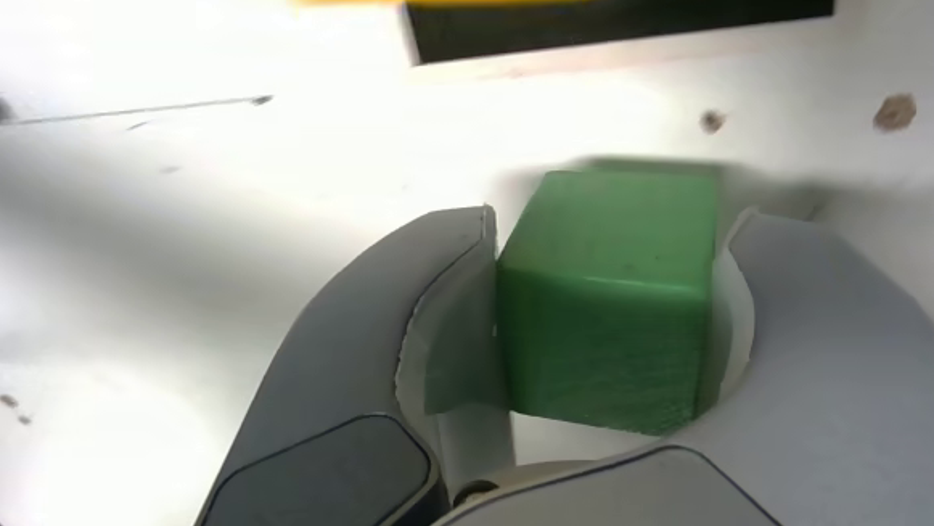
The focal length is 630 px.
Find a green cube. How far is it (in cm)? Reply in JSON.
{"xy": [606, 256], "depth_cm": 11.7}
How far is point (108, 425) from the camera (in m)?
0.340
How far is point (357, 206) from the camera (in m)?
0.198
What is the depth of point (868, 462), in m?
0.061
